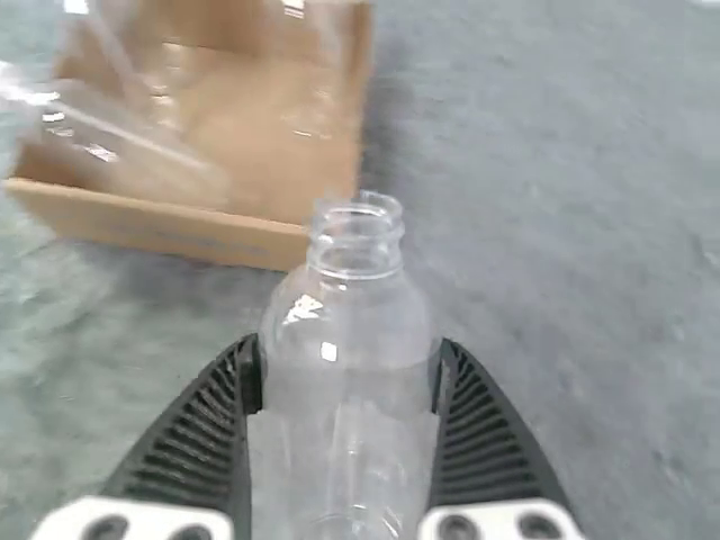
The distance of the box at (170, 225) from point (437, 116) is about 17.3 centimeters.
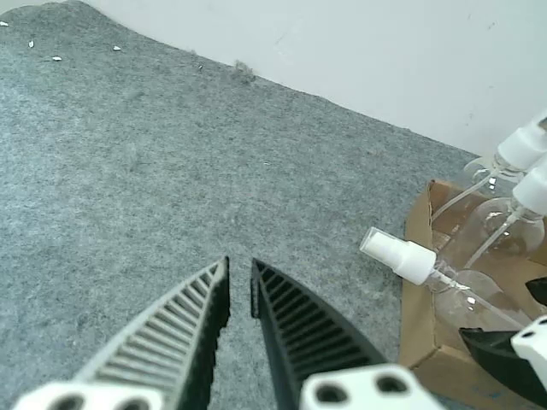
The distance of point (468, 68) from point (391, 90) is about 9.5 centimeters.
